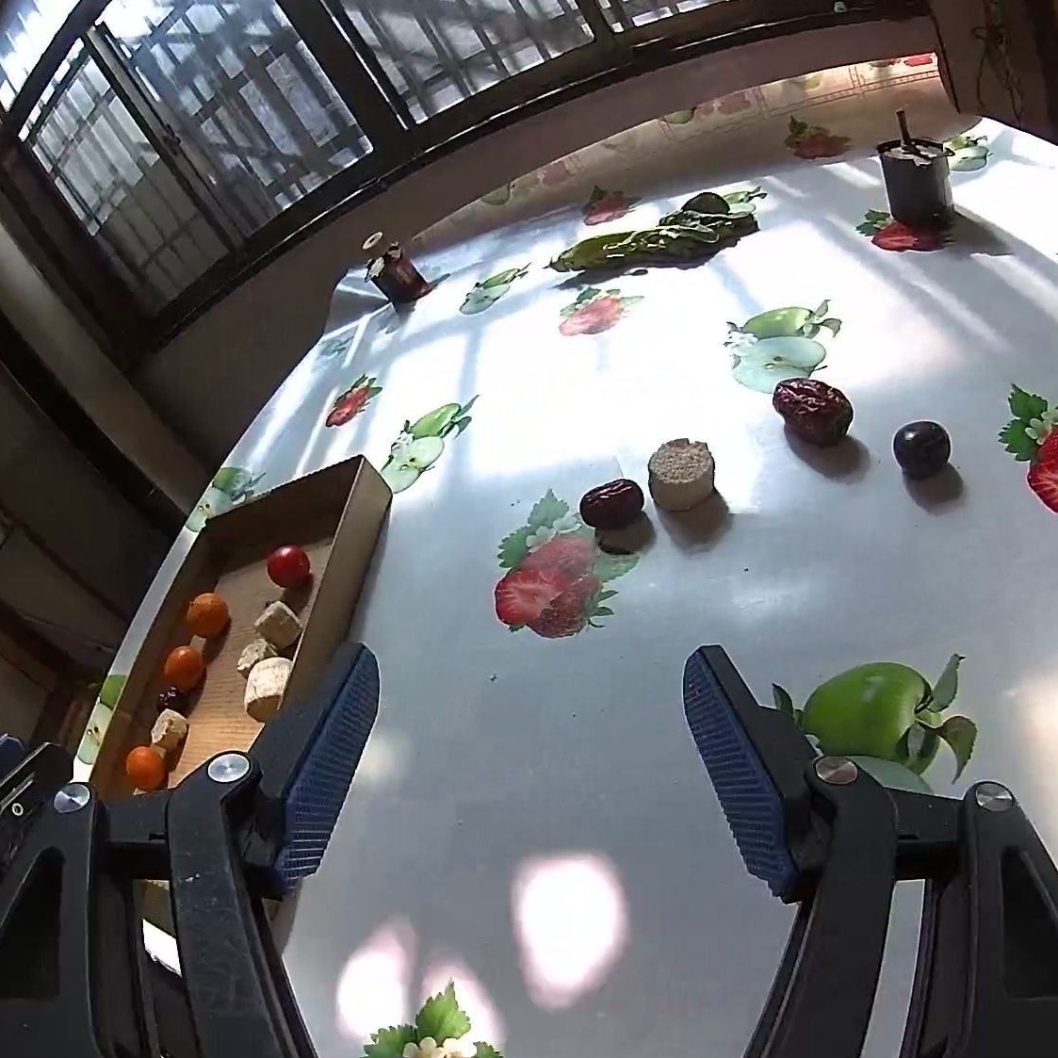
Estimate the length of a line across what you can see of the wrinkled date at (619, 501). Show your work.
Actual size ≈ 3.3 cm
Edge pixels: (582, 520), (642, 490)
Apparent size = sqrt((642 - 582)^2 + (520 - 490)^2) = 67 px
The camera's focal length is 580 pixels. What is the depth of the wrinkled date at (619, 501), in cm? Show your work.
Depth = focal length * actual size / apparent size = 580 * 3.3 / 67 = 28.6 cm
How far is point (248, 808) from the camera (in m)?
0.067
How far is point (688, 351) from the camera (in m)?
0.356
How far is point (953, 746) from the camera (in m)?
0.142
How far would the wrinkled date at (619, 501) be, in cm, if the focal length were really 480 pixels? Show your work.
Depth = focal length * actual size / apparent size = 480 * 3.3 / 67 = 23.6 cm
